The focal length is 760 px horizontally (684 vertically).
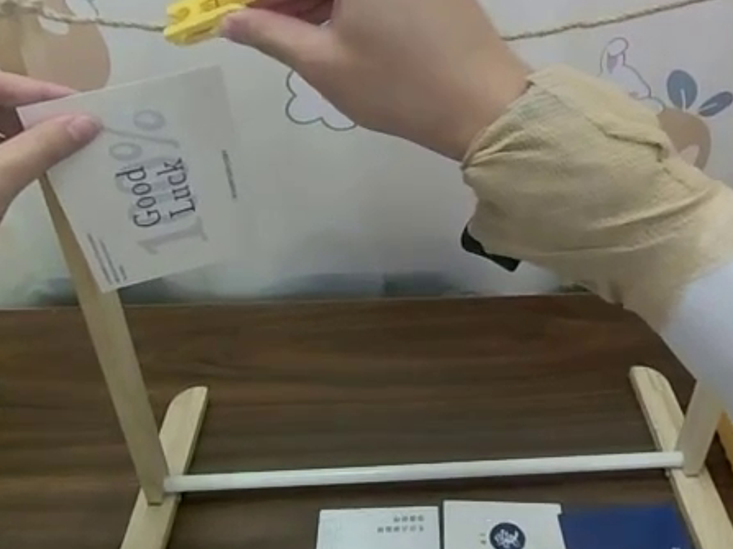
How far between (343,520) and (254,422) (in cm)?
13.4

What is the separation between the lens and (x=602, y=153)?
0.822 ft

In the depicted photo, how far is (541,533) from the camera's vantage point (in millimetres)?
592

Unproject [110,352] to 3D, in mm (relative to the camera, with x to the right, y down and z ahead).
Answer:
(-163, 54, 514)

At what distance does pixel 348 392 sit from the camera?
28.61 inches

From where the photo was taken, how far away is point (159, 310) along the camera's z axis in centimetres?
84.7

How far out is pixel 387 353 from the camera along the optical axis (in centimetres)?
76.6

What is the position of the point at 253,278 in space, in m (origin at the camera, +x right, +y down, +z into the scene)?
(-0.126, 0.004, 0.879)

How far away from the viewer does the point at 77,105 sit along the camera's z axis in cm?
35.9

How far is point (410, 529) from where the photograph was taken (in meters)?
0.607

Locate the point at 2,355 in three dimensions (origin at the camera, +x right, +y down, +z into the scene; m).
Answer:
(-0.361, 0.088, 0.814)

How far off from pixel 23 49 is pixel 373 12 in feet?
0.637

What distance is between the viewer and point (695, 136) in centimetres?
68.5

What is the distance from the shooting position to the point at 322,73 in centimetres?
28.5
